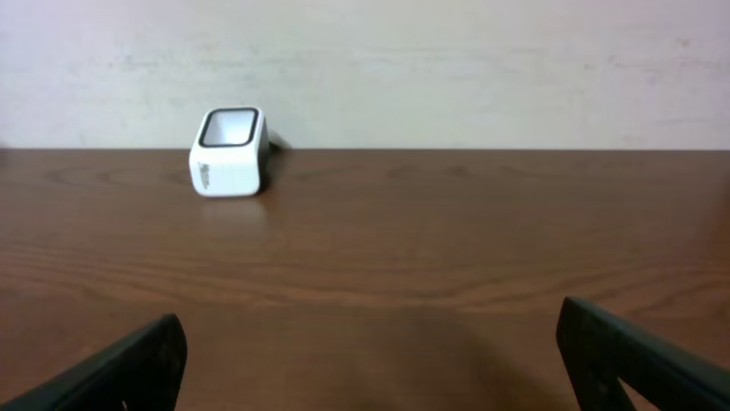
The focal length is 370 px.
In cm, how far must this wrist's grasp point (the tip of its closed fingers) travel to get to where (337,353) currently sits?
20.5

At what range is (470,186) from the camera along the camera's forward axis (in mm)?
499

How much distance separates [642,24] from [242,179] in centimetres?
57.1

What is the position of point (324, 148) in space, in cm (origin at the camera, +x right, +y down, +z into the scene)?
(-6.2, -9.2, 61.8)

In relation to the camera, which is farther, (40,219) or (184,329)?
(40,219)

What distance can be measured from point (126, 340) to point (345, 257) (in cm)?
30.4

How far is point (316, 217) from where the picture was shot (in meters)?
0.443

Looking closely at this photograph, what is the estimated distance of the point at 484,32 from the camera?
0.512m

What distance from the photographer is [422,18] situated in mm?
510

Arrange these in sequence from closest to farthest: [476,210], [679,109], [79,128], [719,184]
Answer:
[476,210], [719,184], [679,109], [79,128]

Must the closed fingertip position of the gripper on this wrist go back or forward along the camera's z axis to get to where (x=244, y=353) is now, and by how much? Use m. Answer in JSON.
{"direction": "forward", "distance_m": 0.190}

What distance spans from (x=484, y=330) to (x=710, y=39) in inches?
20.95

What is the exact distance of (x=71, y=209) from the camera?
0.474m

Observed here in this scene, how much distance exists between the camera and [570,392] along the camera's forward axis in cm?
25.1

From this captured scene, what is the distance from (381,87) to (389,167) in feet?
0.403

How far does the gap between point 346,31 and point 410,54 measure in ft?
0.318

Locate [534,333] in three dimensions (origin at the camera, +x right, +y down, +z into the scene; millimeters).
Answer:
(137, 103, 292)

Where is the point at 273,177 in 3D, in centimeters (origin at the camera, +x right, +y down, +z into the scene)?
(-12.7, -3.8, 53.3)

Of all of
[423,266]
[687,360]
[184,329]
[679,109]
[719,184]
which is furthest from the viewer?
[679,109]

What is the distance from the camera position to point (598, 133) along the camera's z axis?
0.572m

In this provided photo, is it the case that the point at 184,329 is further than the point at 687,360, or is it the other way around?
the point at 184,329

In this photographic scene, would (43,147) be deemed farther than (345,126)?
Yes

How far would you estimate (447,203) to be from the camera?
46.3 centimetres

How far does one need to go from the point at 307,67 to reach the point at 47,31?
40.1 centimetres

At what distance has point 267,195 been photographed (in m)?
0.492

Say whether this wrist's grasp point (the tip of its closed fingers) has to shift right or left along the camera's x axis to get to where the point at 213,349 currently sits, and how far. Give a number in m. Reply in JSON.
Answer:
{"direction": "left", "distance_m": 0.116}

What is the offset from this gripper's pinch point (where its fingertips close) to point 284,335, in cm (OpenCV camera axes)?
(-6.2, 7.1, 20.4)
